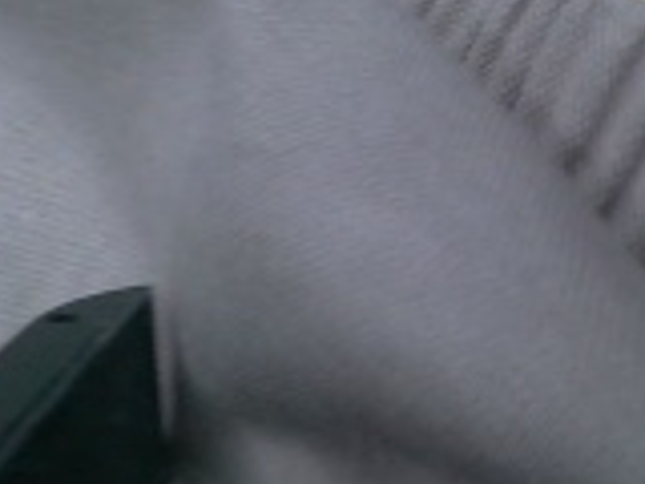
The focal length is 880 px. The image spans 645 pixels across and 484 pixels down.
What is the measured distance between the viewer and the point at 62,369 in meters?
0.08

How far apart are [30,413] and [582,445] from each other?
1.85 inches

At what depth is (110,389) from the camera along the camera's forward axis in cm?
8.4

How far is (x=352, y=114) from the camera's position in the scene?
3.84 inches

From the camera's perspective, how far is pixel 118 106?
0.12 metres

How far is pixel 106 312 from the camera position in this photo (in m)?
0.09

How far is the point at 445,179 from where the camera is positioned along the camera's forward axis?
0.09 meters

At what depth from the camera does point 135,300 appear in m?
0.09

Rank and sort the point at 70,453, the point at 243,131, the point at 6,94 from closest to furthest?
the point at 70,453 < the point at 243,131 < the point at 6,94

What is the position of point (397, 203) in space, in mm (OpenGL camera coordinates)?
(8, 4, -91)

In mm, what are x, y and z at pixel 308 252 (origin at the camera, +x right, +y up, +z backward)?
(-1, -1, -91)

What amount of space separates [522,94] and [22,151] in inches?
2.63

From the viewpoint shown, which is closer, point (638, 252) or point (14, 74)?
point (638, 252)

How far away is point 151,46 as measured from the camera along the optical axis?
4.72 inches

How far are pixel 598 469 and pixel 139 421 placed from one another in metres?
0.04

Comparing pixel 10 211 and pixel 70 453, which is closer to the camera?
pixel 70 453

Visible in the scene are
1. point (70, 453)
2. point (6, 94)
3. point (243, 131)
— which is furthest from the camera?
point (6, 94)

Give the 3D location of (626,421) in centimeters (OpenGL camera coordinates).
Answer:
(2.8, -1.6, -7.6)

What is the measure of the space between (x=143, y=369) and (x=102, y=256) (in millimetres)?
20

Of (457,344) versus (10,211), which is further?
(10,211)

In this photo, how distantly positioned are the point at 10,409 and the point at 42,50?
0.240 feet

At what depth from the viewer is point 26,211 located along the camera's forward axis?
0.374 ft

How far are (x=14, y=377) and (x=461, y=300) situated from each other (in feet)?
0.14
